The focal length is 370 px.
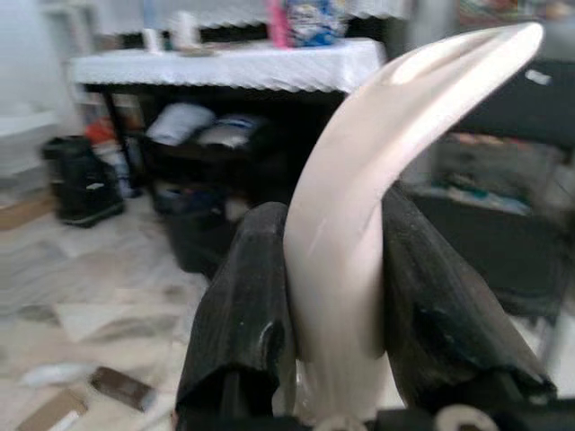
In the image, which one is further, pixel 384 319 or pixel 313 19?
pixel 313 19

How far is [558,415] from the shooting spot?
0.09 meters

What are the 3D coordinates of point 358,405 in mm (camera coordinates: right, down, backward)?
(15, 40, -75)

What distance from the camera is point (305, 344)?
0.07m

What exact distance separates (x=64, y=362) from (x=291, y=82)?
3.446 feet

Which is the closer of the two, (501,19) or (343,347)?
(343,347)

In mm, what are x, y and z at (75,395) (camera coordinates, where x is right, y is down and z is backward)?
(-537, 466, -918)

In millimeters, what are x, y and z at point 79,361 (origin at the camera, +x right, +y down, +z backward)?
(-595, 429, -1037)

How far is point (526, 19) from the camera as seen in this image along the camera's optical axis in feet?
3.53

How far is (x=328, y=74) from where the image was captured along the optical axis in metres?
1.04

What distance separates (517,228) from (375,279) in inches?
38.67

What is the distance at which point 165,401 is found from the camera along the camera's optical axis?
3.013ft

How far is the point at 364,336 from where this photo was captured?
0.07 meters

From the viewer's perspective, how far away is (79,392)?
948 mm

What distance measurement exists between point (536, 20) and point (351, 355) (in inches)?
54.01

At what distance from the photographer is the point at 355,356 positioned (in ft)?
0.23

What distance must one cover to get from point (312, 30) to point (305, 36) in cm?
2.9

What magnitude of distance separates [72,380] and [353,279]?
3.880ft

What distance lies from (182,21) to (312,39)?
570mm

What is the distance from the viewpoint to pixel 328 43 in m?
1.10

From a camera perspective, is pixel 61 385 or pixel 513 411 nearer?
pixel 513 411
